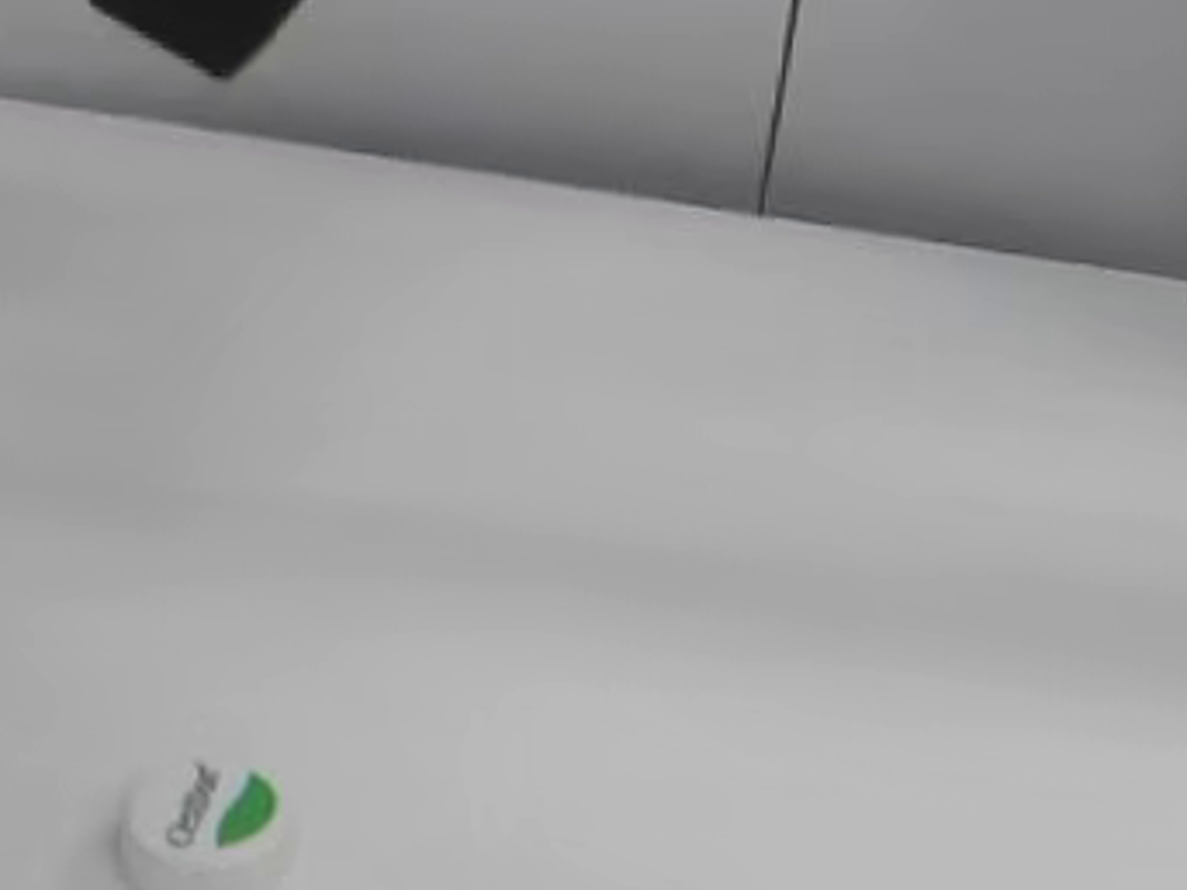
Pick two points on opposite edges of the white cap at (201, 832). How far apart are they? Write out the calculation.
True span ≈ 3.0 cm
Edges: (122, 832), (292, 832)
Apparent span = 292 − 122 = 170 px
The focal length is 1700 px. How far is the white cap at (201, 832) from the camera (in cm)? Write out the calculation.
Depth = focal length × true span ÷ apparent span = 1700 × 3.0 ÷ 170 = 30.0 cm
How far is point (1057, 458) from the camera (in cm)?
52.9
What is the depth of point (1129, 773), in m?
0.40
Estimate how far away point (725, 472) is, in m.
0.49
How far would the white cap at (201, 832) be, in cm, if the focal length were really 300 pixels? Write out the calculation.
Depth = focal length × true span ÷ apparent span = 300 × 3.0 ÷ 170 = 5.3 cm
